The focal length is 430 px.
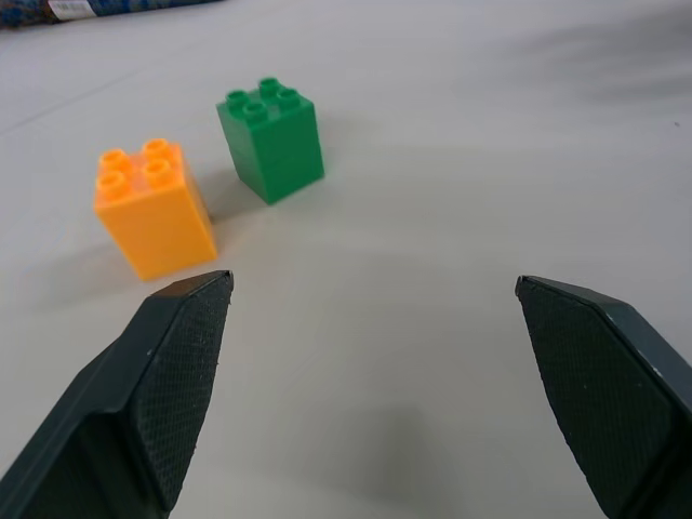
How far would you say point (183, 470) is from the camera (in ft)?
0.233

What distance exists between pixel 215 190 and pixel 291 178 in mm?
45

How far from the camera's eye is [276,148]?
193 millimetres

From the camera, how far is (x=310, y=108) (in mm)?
192

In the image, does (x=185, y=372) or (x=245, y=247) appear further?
(x=245, y=247)

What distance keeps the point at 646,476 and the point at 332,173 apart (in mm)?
182

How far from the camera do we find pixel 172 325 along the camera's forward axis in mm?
68

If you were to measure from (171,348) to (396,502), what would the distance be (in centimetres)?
6.8

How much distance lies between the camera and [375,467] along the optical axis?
0.355 feet

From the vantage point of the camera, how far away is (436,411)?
116mm

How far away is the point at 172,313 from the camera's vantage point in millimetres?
71

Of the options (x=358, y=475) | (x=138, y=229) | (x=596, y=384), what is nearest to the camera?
(x=596, y=384)

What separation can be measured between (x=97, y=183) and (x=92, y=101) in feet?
0.800

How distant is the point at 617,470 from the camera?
0.066 meters

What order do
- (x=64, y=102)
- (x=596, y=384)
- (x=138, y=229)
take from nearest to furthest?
(x=596, y=384), (x=138, y=229), (x=64, y=102)

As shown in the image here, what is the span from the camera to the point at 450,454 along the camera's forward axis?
0.346 feet

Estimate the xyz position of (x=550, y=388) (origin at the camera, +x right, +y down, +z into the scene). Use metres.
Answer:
(0.041, 0.026, 0.085)

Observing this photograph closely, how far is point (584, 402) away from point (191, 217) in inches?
5.56

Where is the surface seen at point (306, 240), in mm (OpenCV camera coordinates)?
(-17, -9, 183)

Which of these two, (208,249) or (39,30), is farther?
(39,30)

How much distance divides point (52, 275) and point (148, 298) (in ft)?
0.487

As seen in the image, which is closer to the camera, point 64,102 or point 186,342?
point 186,342

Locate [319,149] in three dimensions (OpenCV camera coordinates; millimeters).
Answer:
(-13, -54, 207)
